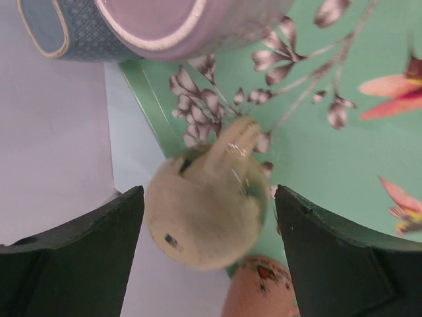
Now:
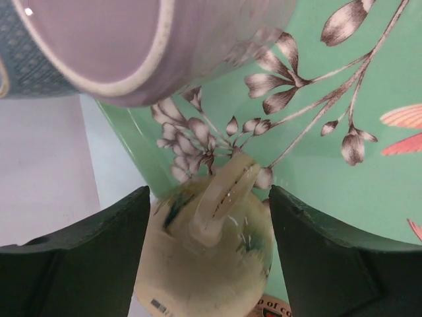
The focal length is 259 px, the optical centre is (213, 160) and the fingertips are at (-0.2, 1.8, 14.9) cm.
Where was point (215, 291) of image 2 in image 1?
[220, 224]
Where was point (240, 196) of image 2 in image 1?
[243, 151]
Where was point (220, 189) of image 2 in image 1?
[227, 140]
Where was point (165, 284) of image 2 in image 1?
[178, 219]
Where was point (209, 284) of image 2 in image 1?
[215, 218]
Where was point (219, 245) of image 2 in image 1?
[224, 186]
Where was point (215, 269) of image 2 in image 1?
[220, 205]
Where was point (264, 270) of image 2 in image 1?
[260, 218]
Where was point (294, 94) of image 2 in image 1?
[291, 68]
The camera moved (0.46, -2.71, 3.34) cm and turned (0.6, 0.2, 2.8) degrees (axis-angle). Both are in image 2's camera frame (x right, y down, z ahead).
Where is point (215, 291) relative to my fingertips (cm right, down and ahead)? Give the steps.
Match in image 1: (220, 224)
Lens distortion: small
With the camera's turn undone = (220, 224) rotated by (-0.6, -0.2, -2.8) degrees = (222, 226)
Shift in y = 226 - 291 = -65 px
Pixels from centre = 226 - 160 = 66 px
Depth = (focal length × move down - pixels from centre × move ahead) / shift = (259 × (-2.71) - 66 × 3.34) / (-65) = (-701.89 - 220.44) / (-65) = -922.33 / (-65) = 14.2 cm
Right of the camera = (x - centre x) × depth / focal length = (215 - 213) × 14.2 / 259 = 0.1 cm
Down from the camera = (y - centre y) × depth / focal length = (291 - 160) × 14.2 / 259 = 7.2 cm
From the fingertips = (right, down, depth) - fingertips = (0.1, 7.2, 14.2) - (-0.2, 1.8, 14.9) = (0.3, 5.4, -0.7) cm
Would the fingertips close on that exact spot? no
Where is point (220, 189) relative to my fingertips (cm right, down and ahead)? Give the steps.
Match in image 1: (227, 140)
Lens distortion: small
With the camera's turn undone = (227, 140) rotated by (-0.6, -0.2, -2.8) degrees = (225, 142)
Shift in y = 142 - 189 = -47 px
Pixels from centre = 142 - 160 = -18 px
Depth = (focal length × move down - pixels from centre × move ahead) / shift = (259 × (-2.71) - (-18) × 3.34) / (-47) = (-701.89 - (-60.12)) / (-47) = -641.77 / (-47) = 13.7 cm
Right of the camera = (x - centre x) × depth / focal length = (220 - 213) × 13.7 / 259 = 0.4 cm
Down from the camera = (y - centre y) × depth / focal length = (189 - 160) × 13.7 / 259 = 1.5 cm
From the fingertips = (right, down, depth) - fingertips = (0.4, 1.5, 13.7) - (-0.2, 1.8, 14.9) = (0.6, -0.3, -1.2) cm
Would the fingertips close on that exact spot? maybe
